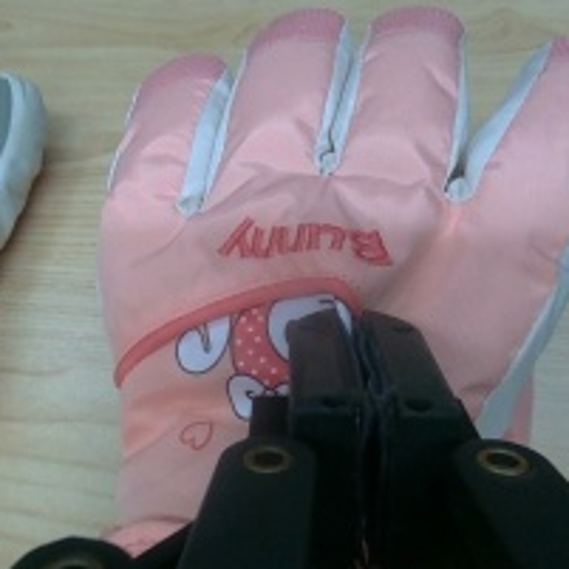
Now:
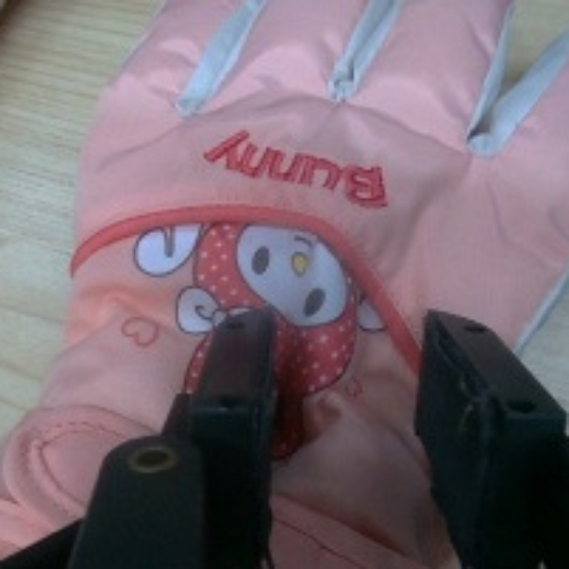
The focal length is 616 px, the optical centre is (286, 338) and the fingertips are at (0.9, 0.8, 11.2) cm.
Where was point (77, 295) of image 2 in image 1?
[131, 404]
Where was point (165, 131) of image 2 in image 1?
[175, 235]
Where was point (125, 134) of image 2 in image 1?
[139, 246]
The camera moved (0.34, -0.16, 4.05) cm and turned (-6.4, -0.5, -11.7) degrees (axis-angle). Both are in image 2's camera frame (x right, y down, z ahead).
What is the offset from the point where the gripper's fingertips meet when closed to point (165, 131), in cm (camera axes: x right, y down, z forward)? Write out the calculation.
Same point in image 1: (175, 235)
Lens distortion: small
Corrected for the turn = (175, 235) rotated by (6.4, 0.5, 11.7) degrees = (208, 143)
Disparity in x = 208 - 165 = 43 px
Pixels from centre = 208 - 286 = -78 px
Depth = (focal length * move right - pixels from centre * move ahead) / disparity = (616 * 0.34 - (-78) * 4.05) / 43 = (209.44 - (-315.9)) / 43 = 525.34 / 43 = 12.2 cm
Right of the camera = (x - centre x) * depth / focal length = (165 - 286) * 12.2 / 616 = -2.4 cm
Down from the camera = (y - centre y) * depth / focal length = (131 - 338) * 12.2 / 616 = -4.1 cm
From the fingertips = (right, down, depth) - fingertips = (-2.4, -4.1, 12.2) - (0.9, 0.8, 11.2) = (-3.3, -4.9, 1.0) cm
Between the fingers? no
